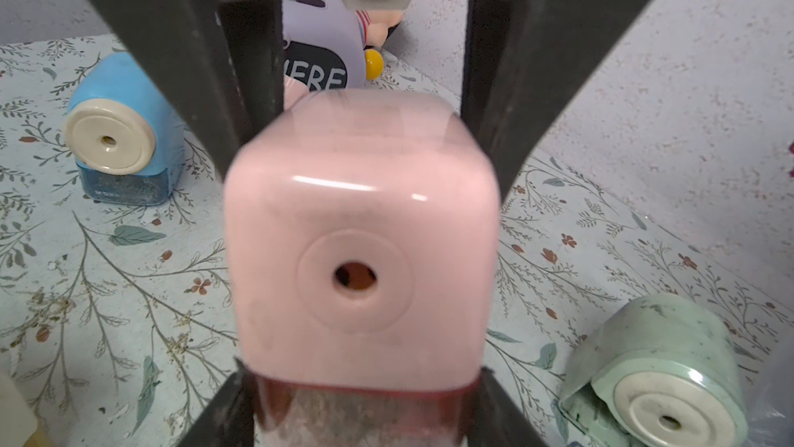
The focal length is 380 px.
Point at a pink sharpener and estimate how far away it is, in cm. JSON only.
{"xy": [363, 196], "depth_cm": 6.6}
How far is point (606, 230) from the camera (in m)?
0.411
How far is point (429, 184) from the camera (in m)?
0.066
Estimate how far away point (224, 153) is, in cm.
8.2
